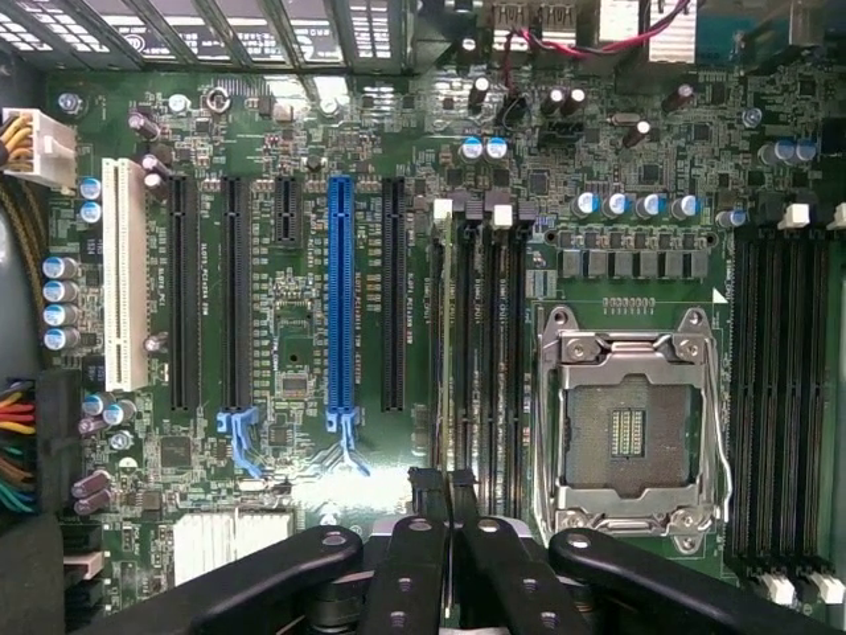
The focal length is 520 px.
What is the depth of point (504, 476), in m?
0.210
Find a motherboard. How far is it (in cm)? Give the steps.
Position in the image: (298, 359)
Edge pixels: (50, 342), (835, 331)
Size in the image = sqrt((835 - 50)^2 + (342 - 331)^2) = 785 px
Physical size: about 31.3 cm
Distance = focal length * physical size / size in the image = 520 * 31.3 / 785 = 20.7 cm
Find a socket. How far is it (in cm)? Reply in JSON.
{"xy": [635, 423], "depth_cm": 21.0}
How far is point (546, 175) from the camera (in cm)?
20.8
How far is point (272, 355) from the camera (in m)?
0.207
